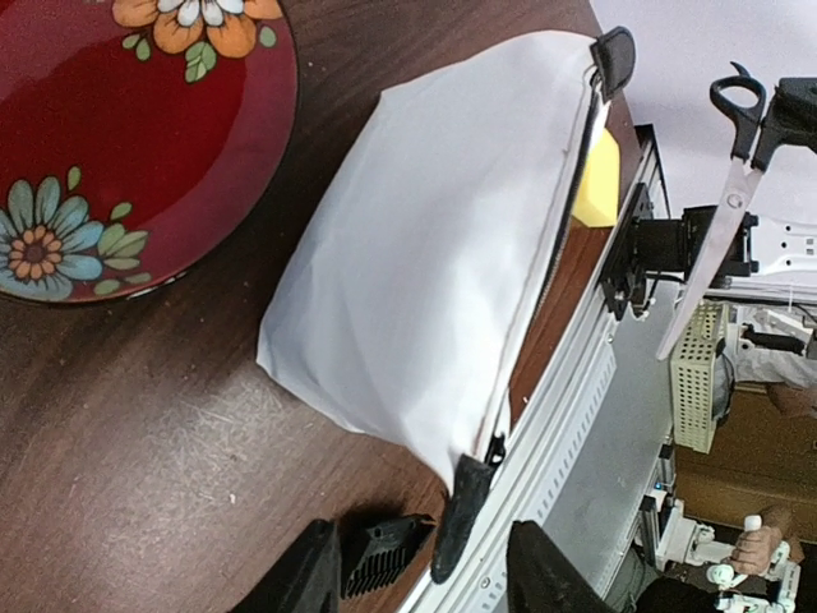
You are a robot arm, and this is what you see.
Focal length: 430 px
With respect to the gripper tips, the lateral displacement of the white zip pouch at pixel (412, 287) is 4 millimeters to the left.
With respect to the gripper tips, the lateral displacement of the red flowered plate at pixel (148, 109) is 100 millimeters to the left.
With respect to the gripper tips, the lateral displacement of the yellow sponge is 142 millimeters to the right.
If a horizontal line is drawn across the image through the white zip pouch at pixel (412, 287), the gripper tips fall below it.
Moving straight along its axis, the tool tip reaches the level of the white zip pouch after 45 millimeters.
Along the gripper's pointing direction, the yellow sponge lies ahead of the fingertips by 277 millimeters.
